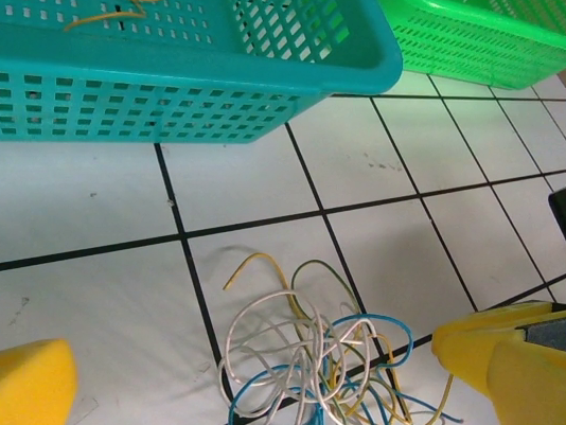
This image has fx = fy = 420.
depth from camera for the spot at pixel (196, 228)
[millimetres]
Roughly 238 mm from the viewpoint.
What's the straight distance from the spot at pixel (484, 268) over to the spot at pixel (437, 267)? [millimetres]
That's roughly 53 mm.
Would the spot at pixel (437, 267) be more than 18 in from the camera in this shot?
No
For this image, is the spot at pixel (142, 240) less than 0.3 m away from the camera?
Yes
